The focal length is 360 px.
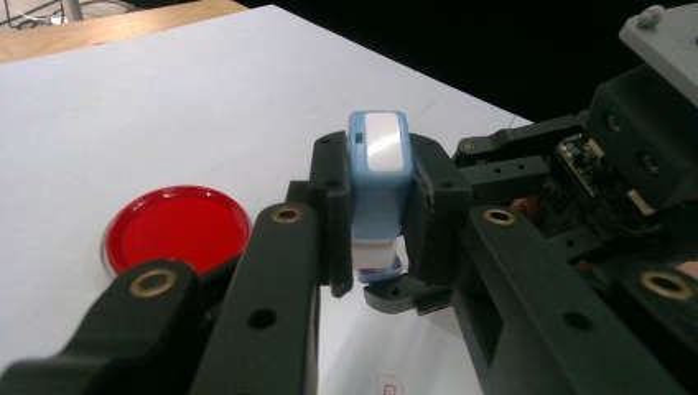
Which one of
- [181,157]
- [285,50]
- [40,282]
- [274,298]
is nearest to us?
[274,298]

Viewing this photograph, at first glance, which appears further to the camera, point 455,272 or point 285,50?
point 285,50

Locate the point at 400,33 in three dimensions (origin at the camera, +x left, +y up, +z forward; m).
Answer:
(-0.139, 0.442, 0.959)

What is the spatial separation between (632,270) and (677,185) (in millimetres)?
69

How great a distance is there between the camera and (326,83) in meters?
0.406

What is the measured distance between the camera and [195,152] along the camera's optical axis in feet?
0.903

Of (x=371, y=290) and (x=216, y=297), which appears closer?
(x=216, y=297)

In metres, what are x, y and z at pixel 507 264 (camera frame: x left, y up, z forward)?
(-0.027, -0.011, 0.061)

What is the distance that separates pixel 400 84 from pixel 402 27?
0.595 meters

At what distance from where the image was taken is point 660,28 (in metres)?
0.106

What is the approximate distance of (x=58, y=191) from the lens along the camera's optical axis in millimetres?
221

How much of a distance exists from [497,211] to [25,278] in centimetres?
22.5

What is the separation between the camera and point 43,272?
0.605 ft

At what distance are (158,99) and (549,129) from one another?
303mm

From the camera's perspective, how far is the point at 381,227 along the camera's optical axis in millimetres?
107

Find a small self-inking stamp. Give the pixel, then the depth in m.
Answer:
(377,190), 0.097 m

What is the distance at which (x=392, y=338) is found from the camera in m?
0.203

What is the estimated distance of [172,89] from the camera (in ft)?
1.069
